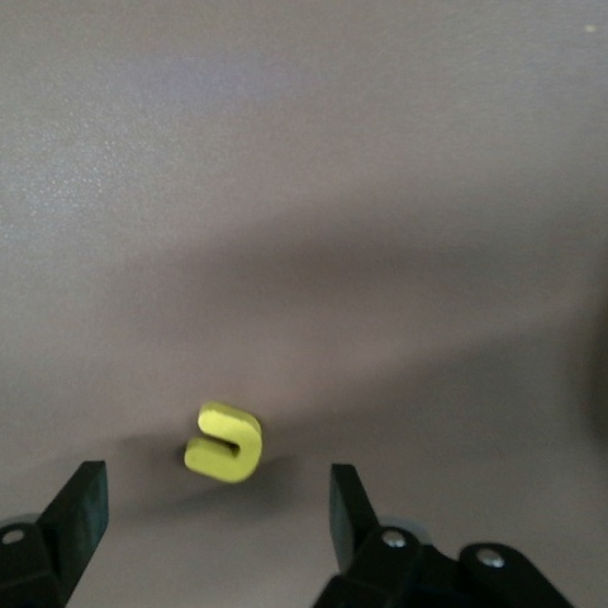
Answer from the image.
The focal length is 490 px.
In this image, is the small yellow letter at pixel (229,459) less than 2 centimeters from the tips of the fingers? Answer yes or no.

Yes

